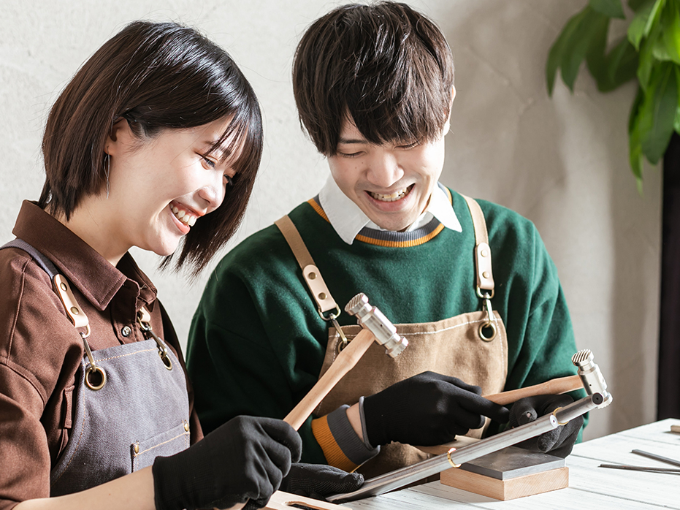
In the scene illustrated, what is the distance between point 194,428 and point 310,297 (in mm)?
286

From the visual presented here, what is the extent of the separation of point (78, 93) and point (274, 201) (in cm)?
95

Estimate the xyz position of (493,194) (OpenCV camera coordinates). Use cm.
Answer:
(45, -18, 233)

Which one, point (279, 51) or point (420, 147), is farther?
point (279, 51)

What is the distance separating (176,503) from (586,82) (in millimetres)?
2100

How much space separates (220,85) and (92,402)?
0.43 m

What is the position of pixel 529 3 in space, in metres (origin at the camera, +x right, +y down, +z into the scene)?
(0.56, -0.74, 2.36)

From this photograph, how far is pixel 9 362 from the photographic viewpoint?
83 cm

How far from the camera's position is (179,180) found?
101cm

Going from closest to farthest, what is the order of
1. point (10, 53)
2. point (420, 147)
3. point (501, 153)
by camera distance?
point (420, 147)
point (10, 53)
point (501, 153)

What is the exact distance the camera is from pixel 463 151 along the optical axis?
226cm

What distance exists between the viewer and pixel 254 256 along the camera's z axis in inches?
51.8

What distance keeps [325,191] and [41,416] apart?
674mm

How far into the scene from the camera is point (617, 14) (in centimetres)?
211

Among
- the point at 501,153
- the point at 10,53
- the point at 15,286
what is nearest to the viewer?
the point at 15,286

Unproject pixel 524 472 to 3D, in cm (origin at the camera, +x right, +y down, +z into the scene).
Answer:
(22, 26, 94)

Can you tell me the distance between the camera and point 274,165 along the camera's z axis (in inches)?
76.2

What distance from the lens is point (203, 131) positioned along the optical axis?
1.03 m

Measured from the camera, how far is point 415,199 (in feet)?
4.27

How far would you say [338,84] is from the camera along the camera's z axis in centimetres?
122

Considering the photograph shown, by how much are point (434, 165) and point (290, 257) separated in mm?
282

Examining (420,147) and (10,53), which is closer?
(420,147)
